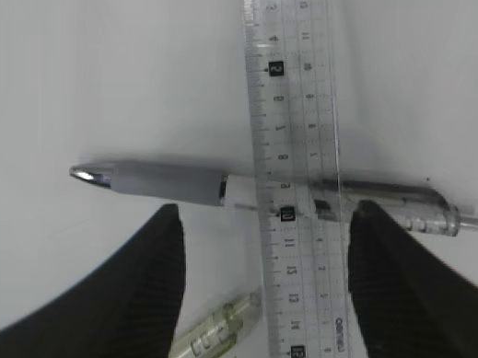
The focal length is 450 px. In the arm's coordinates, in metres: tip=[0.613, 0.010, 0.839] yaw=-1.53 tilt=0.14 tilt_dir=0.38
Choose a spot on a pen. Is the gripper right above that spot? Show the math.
Pen: pixel (247, 190)
Spot straight below the gripper: (266, 161)
Offset right in the image ≈ -0.006 m
Offset up in the image ≈ -0.011 m
Image right, in the arm's axes = (cos(yaw), sin(yaw)) = (cos(-1.53), sin(-1.53)) = (0.041, -0.999)
Image up, in the arm's axes = (-sin(yaw), cos(yaw)) = (0.999, 0.041)
Move = offset right × image right + offset up × image up = -0.006 × (0.041, -0.999) + (-0.011) × (0.999, 0.041) = (-0.011, 0.006) m
Goal = tip + move = (0.613, 0.010) + (-0.011, 0.006) = (0.602, 0.016) m
Distance to move = √((-0.011)² + 0.006²) = 0.013 m
Lined up (within 0.02 m)? 0.013 < 0.02, so yes
